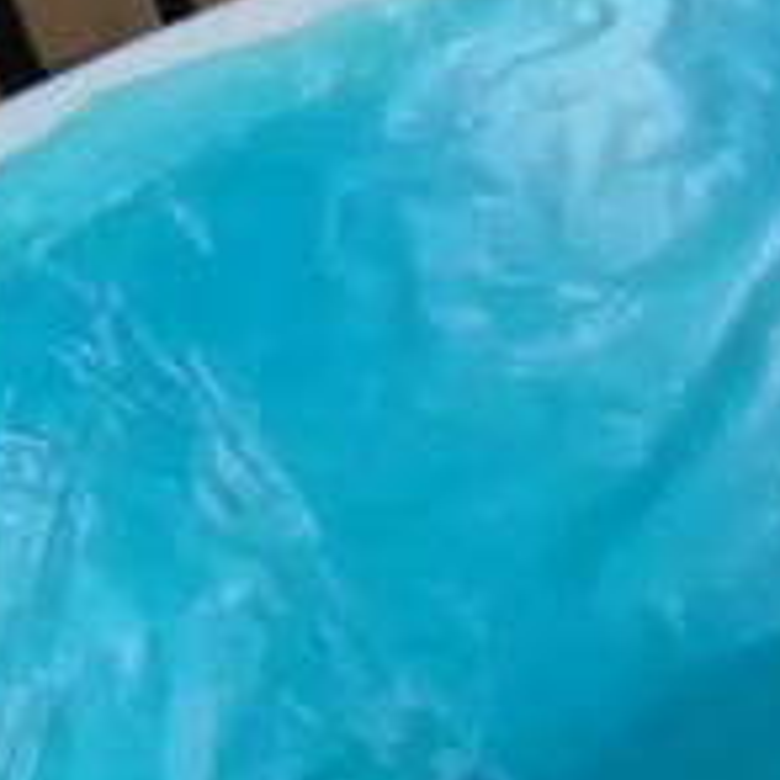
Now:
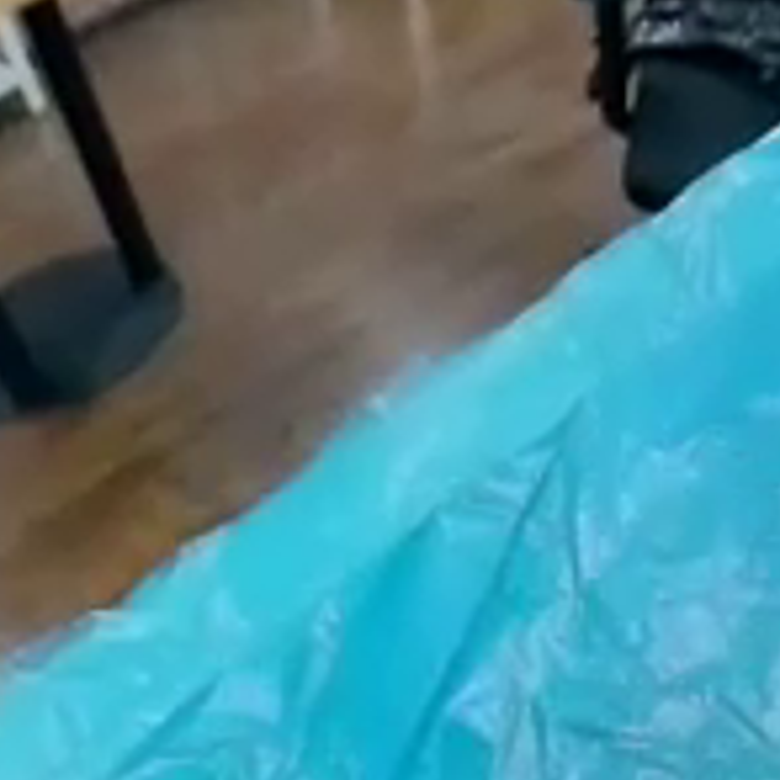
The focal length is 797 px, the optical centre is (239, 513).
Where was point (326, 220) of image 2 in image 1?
hidden
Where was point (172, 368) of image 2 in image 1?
hidden
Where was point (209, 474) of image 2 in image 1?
hidden
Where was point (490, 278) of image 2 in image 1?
hidden
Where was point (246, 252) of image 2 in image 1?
hidden
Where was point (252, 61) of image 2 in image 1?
out of view
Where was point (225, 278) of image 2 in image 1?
hidden
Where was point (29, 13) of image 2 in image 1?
out of view
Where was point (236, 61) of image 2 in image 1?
out of view
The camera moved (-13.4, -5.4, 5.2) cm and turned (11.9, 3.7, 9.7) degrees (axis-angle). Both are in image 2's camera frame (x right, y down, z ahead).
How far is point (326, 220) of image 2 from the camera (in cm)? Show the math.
In image 1: hidden, so can't triangulate
Depth by eye ~ 171.6 cm
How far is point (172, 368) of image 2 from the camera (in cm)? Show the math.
In image 1: hidden, so can't triangulate
Depth by eye ~ 151.5 cm
